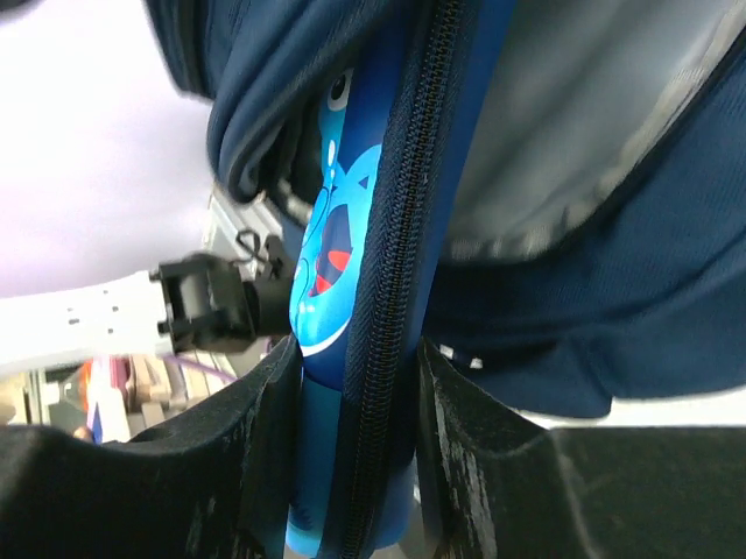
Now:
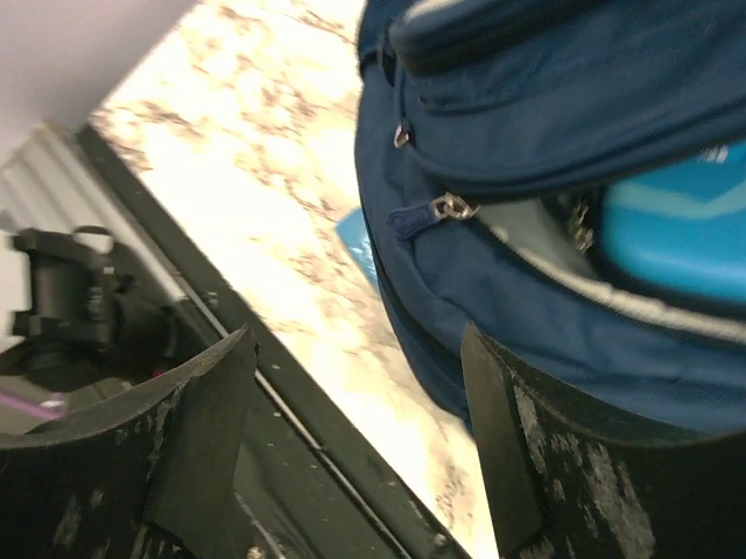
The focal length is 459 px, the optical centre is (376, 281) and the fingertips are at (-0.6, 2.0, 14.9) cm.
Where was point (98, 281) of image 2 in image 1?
[210, 282]
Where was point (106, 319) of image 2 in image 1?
[233, 304]
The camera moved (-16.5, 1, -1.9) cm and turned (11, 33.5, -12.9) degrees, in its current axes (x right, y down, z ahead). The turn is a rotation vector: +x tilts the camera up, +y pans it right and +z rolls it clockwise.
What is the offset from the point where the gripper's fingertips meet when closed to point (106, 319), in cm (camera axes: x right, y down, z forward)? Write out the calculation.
Match in image 1: (233, 304)
Lens distortion: small
Without the rotation = (233, 304) rotated by (-11, -33.5, 12.9) degrees = (-214, 339)
Shift in x = -214 − 106 = -320 px
Pixels from centre = -214 − 376 = -590 px
Depth = (focal length × move right − pixels from centre × move ahead) ÷ shift = (459 × (-16.5) − (-590) × (-1.9)) ÷ (-320) = (-7573.5 − 1121) ÷ (-320) = -8694.5 ÷ (-320) = 27.2 cm
Right of the camera ≈ -16.2 cm
Down from the camera ≈ 2.3 cm
From the fingertips = (right, down, depth) − fingertips = (-16.2, 2.3, 27.2) − (-0.6, 2.0, 14.9) = (-15.6, 0.3, 12.3) cm
Is that point where the fingertips would close? no
